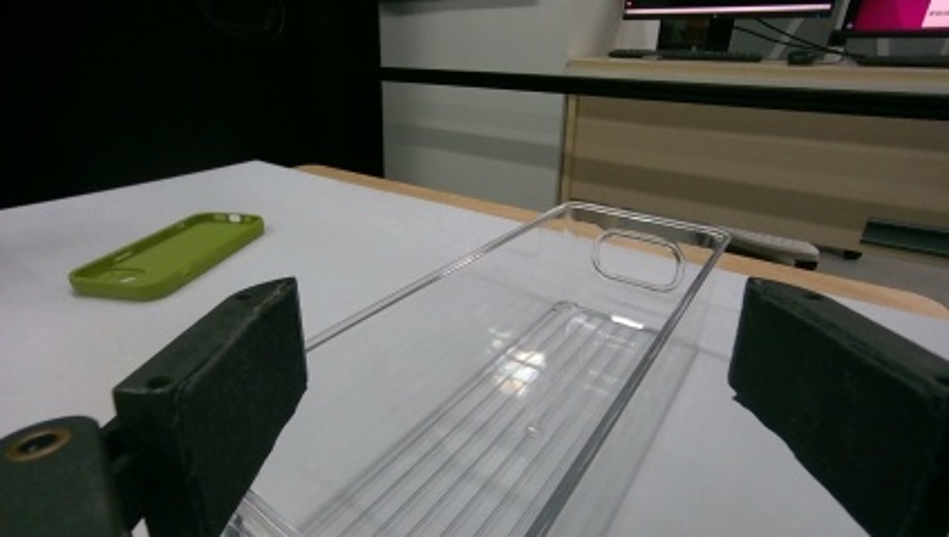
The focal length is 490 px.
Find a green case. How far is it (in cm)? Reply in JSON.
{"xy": [168, 258], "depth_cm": 40.1}
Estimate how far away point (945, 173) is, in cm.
105.4
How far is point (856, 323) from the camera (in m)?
0.08
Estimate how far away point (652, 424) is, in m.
0.22
